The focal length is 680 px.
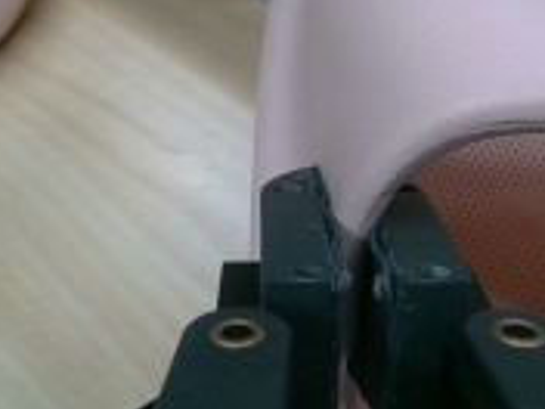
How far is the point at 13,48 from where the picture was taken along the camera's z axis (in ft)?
0.890

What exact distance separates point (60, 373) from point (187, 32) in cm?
13.4

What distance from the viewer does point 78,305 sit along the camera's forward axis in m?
0.216

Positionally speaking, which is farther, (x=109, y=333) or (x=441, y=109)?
(x=109, y=333)

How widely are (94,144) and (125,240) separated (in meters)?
0.042

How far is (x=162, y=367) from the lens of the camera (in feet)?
0.664

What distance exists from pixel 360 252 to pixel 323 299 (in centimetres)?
1.4

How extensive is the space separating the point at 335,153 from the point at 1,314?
6.36 inches

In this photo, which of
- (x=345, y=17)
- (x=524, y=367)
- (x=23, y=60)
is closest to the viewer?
(x=524, y=367)

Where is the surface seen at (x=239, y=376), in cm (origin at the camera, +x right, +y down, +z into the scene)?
(-0.3, 1.6, 6.5)

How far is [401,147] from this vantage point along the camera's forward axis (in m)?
0.083

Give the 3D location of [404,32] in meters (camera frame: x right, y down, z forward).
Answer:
(0.019, -0.024, 0.095)

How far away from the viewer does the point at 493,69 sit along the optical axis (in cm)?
8.2

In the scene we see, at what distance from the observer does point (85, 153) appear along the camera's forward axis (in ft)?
0.795

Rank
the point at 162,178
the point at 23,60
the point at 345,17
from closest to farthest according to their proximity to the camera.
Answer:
the point at 345,17 < the point at 162,178 < the point at 23,60

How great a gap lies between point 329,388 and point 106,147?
0.181 metres

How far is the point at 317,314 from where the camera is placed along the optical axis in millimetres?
76

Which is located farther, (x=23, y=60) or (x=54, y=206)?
(x=23, y=60)

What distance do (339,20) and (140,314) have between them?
0.125 meters

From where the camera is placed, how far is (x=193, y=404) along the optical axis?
0.061 m

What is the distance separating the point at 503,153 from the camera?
5.88 inches

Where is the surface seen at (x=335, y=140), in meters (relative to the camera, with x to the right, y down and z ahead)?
(0.009, -0.009, 0.097)

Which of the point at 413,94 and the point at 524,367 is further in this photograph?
the point at 413,94
